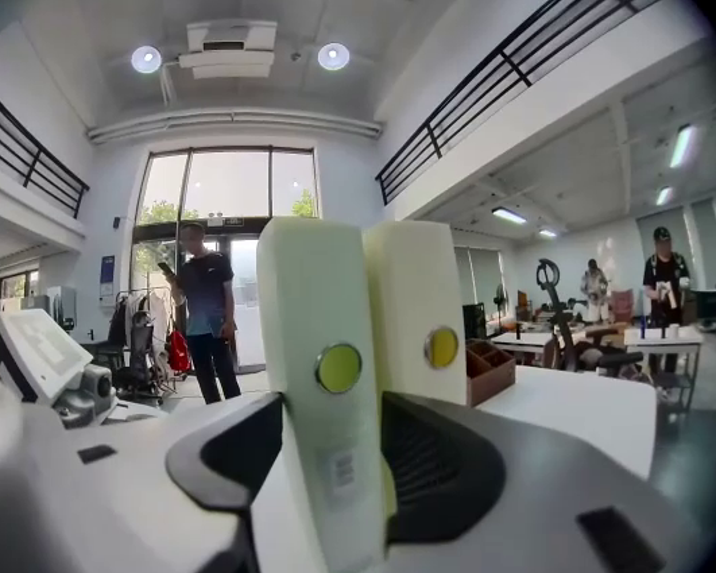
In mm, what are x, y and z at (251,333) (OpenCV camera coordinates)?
(-1750, 789, 3012)

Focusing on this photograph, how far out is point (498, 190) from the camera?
8.256 ft

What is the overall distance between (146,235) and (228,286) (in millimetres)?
2854

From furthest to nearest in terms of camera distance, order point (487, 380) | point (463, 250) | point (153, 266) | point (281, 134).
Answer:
point (463, 250) > point (281, 134) > point (153, 266) > point (487, 380)

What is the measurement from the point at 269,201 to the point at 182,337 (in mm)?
2746

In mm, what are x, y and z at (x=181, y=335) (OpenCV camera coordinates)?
(-2569, 720, 2266)

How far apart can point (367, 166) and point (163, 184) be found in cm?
411.3

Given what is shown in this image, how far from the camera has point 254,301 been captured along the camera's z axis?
308.2 cm

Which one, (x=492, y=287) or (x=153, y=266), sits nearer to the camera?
(x=153, y=266)

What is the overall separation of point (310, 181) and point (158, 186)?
3024 millimetres

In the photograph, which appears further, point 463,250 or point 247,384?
point 463,250

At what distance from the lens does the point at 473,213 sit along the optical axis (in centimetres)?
374.1

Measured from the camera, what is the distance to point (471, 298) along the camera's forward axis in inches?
188.66

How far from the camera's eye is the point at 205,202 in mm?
2876

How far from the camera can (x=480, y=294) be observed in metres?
5.014

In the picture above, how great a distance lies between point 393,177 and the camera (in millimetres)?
3642

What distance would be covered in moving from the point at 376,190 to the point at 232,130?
315.8 cm

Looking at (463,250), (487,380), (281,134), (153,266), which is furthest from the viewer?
(463,250)

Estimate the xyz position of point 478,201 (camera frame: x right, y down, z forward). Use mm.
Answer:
(2109, -1458, 3197)

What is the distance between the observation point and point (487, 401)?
0.418 metres

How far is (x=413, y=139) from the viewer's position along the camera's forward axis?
2974 millimetres

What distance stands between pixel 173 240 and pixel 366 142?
441.9 cm
